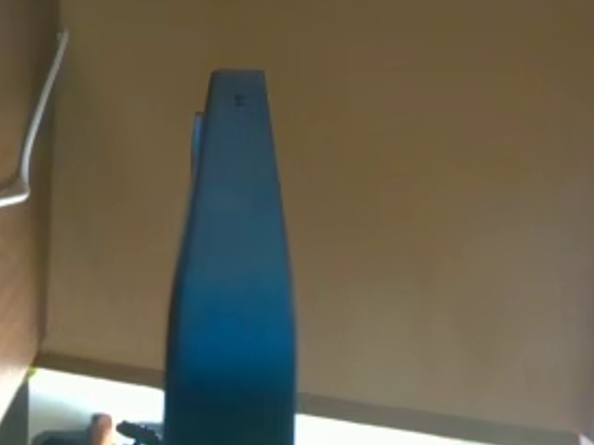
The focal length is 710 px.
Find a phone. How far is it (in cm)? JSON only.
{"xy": [233, 336], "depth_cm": 6.5}
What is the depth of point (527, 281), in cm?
91.9
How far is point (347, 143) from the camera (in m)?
0.879
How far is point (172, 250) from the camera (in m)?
0.939
